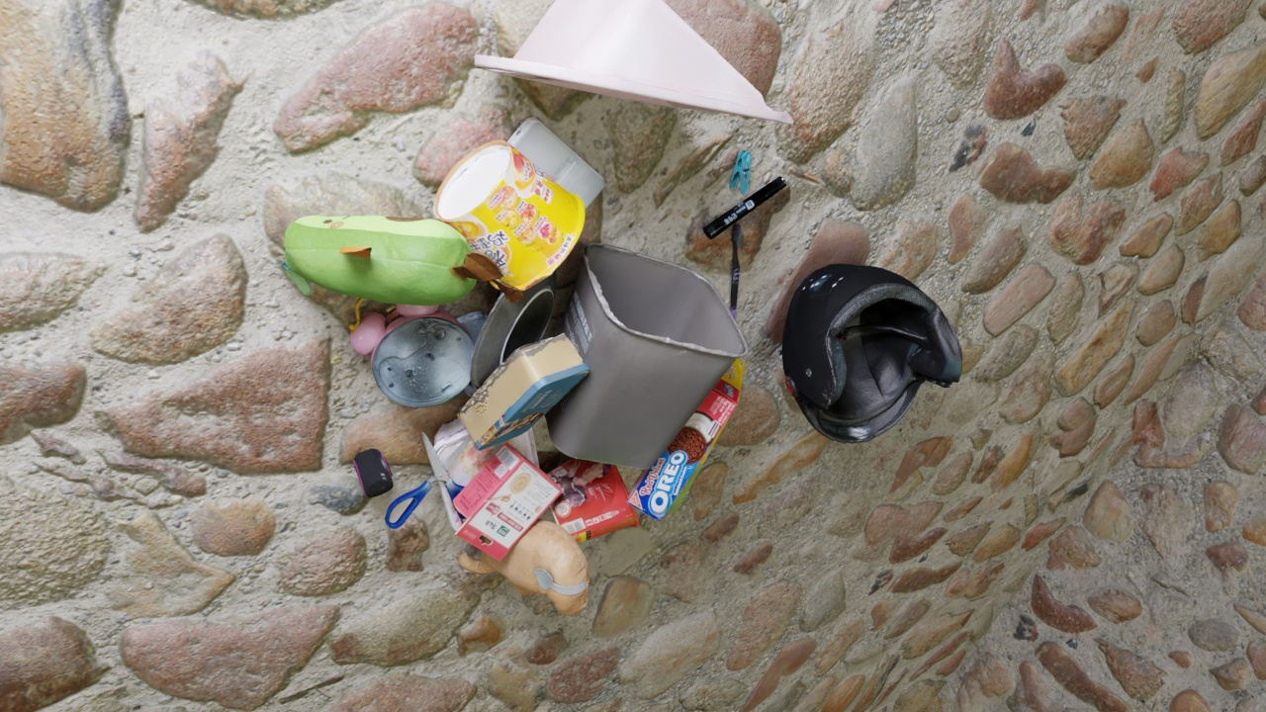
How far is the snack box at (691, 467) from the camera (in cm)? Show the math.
Endpoints: (741, 358), (646, 515)
Actual size ≈ 26.7 cm
Apparent size = √((741 - 646)² + (515 - 358)²) = 184 px
Focal length ≈ 910 px
Depth = focal length · actual size / apparent size = 910 · 26.7 / 184 = 132.0 cm
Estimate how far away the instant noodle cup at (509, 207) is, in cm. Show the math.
Endpoints: (460, 160), (563, 262)
Actual size ≈ 15.5 cm
Apparent size = √((563 - 460)² + (262 - 160)²) = 145 px
Depth = focal length · actual size / apparent size = 910 · 15.5 / 145 = 97.3 cm
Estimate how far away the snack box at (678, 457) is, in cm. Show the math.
Endpoints: (738, 383), (642, 514)
Actual size ≈ 21.7 cm
Apparent size = √((738 - 642)² + (514 - 383)²) = 162 px
Depth = focal length · actual size / apparent size = 910 · 21.7 / 162 = 121.9 cm
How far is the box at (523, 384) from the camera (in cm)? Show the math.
Endpoints: (470, 437), (573, 343)
Actual size ≈ 16.3 cm
Apparent size = √((573 - 470)² + (437 - 343)²) = 139 px
Depth = focal length · actual size / apparent size = 910 · 16.3 / 139 = 106.7 cm
